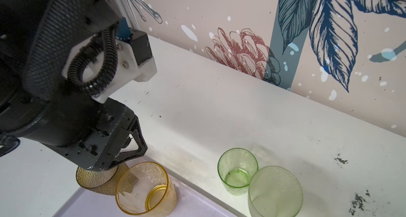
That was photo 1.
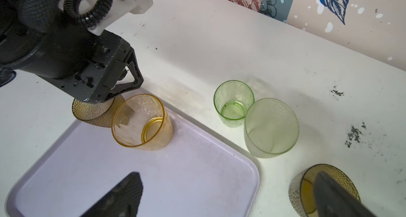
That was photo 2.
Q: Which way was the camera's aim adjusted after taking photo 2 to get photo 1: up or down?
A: Up.
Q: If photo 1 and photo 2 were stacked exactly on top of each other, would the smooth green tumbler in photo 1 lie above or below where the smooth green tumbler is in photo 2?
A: Below.
